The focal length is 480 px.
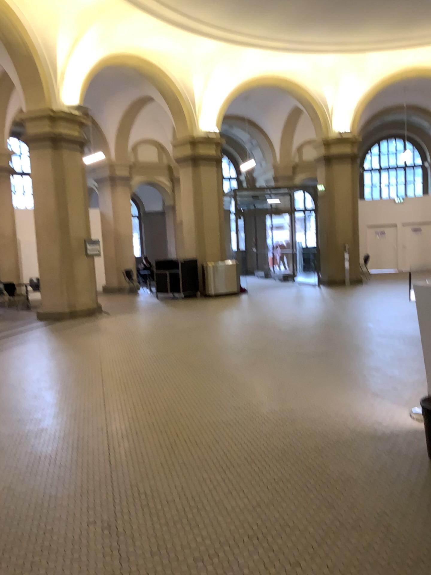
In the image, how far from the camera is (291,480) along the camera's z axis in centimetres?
307

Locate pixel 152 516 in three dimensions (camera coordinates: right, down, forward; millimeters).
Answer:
(-366, 1323, 2754)

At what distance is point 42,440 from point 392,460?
272cm

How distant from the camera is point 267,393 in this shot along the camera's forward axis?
4.79 meters

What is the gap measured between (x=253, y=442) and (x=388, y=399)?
60.3 inches

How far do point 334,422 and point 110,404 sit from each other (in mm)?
2144

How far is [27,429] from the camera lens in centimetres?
420

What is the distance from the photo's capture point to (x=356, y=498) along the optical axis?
2.82m

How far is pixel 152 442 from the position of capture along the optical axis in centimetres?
379

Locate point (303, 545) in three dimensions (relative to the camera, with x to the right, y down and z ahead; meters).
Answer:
(0.44, 1.32, 2.44)

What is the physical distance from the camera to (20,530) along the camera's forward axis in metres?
2.70

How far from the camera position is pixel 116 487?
10.2 ft

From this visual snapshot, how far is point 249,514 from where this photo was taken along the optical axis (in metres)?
2.73

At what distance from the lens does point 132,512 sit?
281 cm

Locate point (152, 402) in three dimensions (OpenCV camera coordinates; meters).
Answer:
(-0.63, 1.14, 4.71)
